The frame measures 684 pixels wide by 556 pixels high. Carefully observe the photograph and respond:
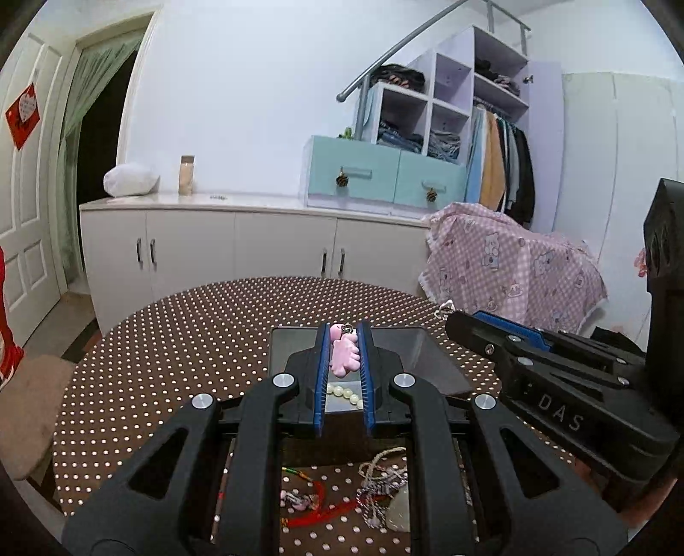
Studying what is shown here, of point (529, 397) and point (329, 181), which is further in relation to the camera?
point (329, 181)

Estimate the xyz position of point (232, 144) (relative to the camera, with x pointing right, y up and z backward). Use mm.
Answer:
(-581, 625, -1193)

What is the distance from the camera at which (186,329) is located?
27.6 centimetres

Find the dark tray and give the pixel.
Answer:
(295, 347)

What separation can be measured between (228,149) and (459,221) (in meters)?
1.175

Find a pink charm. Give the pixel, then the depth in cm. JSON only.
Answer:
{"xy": [345, 355], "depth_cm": 11.4}

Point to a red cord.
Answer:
(326, 514)

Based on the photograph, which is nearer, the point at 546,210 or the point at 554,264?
the point at 554,264

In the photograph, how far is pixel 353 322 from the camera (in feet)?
1.191

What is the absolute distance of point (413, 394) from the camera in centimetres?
7.1

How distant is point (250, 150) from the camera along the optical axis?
48.29 inches

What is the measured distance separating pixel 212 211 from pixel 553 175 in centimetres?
166.5

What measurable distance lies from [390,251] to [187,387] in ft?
3.110

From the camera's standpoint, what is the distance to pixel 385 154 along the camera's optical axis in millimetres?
1029

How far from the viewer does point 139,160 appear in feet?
3.529

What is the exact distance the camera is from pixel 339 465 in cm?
15.4

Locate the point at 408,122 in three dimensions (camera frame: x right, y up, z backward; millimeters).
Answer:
(330, 729, -1191)

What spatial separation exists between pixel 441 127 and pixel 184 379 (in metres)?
1.495

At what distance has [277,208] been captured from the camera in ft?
3.027

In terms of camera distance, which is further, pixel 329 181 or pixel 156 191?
pixel 156 191

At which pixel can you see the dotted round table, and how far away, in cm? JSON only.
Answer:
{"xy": [193, 334], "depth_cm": 27.1}
